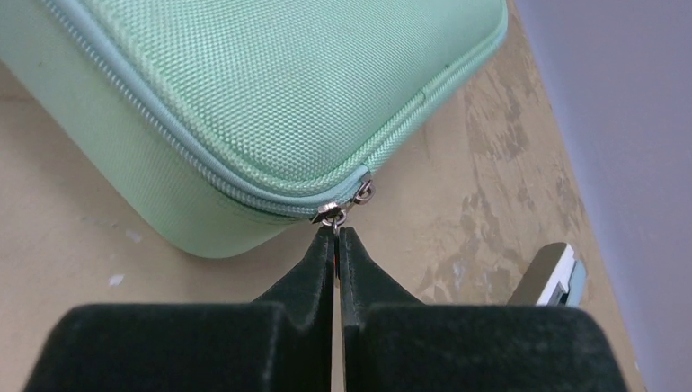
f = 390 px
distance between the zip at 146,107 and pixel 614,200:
20 inches
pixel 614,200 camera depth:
18 inches
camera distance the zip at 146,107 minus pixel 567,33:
-14 inches
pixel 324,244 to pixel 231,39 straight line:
3 inches
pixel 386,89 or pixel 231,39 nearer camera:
pixel 231,39
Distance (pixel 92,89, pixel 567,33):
20 inches
